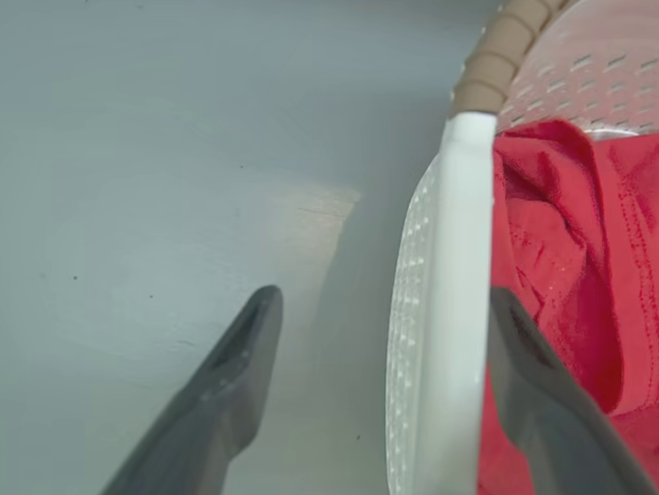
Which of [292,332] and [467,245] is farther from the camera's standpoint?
[292,332]

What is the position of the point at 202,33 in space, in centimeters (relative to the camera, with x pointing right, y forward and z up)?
(-5.8, 24.4, 10.0)

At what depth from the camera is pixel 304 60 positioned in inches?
9.79

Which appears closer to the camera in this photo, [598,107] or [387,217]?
[598,107]

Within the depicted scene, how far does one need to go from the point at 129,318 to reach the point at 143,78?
0.11 meters

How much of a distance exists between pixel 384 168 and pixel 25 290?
0.17 meters

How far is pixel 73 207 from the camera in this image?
230mm

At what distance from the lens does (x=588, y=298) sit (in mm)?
170

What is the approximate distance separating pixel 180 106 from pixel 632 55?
0.19m

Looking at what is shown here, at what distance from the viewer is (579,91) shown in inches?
6.69

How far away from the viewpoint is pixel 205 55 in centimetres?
24.4

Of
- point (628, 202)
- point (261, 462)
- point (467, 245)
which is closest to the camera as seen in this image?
point (467, 245)

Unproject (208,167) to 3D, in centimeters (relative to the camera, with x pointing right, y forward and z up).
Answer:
(-5.5, 23.9, 3.7)

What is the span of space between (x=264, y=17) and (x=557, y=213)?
0.17 metres

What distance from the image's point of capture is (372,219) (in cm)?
24.4

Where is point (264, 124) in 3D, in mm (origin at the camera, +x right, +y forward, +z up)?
(-30, 244, 58)

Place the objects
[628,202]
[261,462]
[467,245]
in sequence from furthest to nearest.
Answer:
[261,462] → [628,202] → [467,245]

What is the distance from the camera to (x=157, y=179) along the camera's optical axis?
0.774ft

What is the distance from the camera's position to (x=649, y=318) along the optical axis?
0.17 meters

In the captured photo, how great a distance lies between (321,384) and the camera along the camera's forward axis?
0.23m

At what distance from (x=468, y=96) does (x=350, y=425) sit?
0.607 feet

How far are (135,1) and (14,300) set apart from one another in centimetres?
14.5

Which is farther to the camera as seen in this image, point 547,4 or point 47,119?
point 47,119
